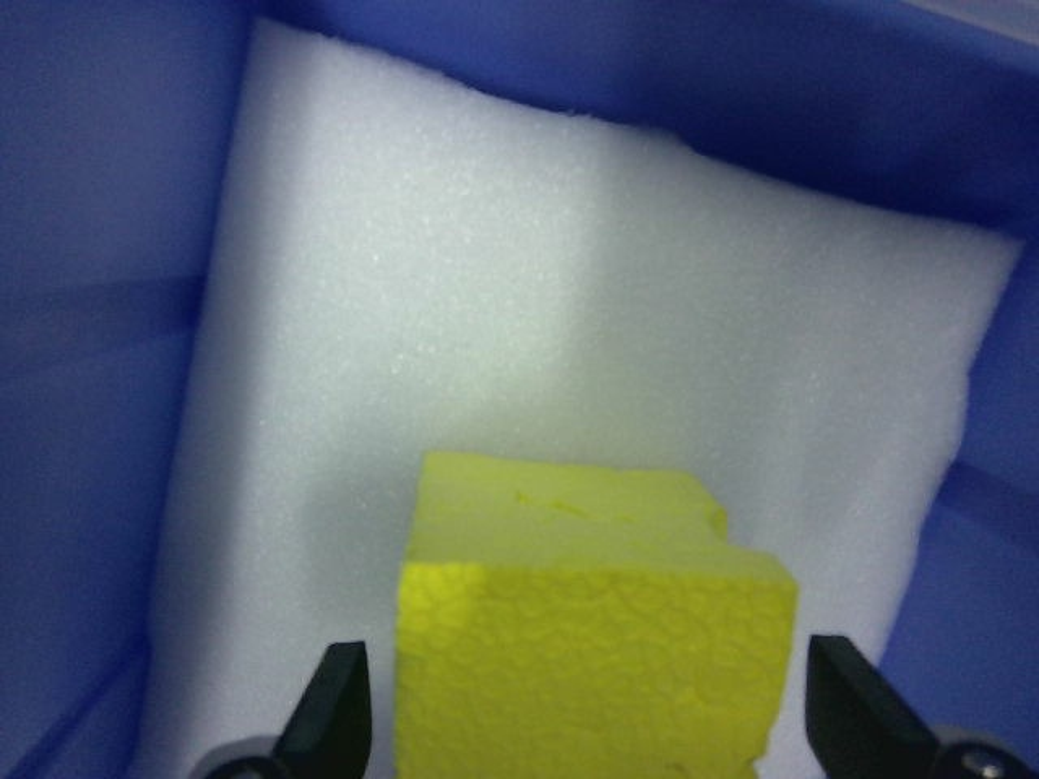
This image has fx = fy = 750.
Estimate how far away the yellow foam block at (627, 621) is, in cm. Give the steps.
True size ≈ 5.7 cm
Edge pixels: (400, 614), (791, 627)
Size in the image = √((791 - 400)² + (627 - 614)²) = 391 px
Depth = focal length × true size / size in the image = 750 × 5.7 / 391 = 10.9 cm
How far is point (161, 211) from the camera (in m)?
0.132
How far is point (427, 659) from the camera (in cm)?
10.9
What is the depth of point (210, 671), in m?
0.170
